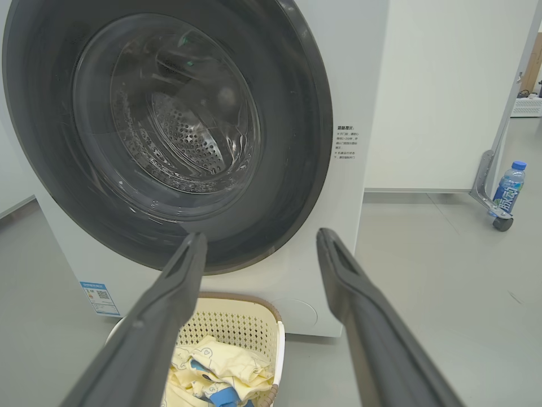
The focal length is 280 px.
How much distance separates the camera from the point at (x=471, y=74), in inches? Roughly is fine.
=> The point at (x=471, y=74) sits about 35 in away.
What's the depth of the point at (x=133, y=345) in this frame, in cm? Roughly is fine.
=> It's about 6 cm away.
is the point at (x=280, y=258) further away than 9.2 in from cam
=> Yes
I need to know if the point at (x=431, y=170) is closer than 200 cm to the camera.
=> Yes
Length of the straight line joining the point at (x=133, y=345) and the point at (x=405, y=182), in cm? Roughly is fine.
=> Estimated: 116 cm.
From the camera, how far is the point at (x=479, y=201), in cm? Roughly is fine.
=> Somewhere near 104 cm.
